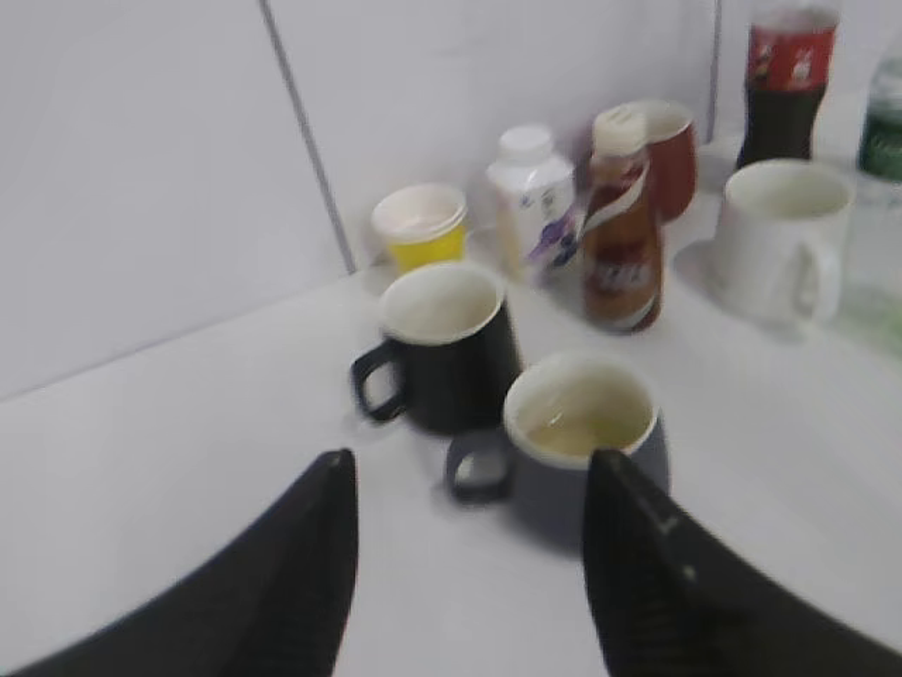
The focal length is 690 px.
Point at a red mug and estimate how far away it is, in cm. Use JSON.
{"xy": [671, 134], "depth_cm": 57.6}
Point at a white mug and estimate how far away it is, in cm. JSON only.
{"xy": [778, 247], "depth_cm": 46.4}
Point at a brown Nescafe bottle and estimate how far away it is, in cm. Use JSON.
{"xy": [622, 236], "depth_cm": 46.6}
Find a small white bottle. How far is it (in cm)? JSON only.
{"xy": [530, 177], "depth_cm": 52.4}
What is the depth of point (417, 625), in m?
0.361
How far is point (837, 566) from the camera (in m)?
0.353
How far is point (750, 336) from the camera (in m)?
0.497
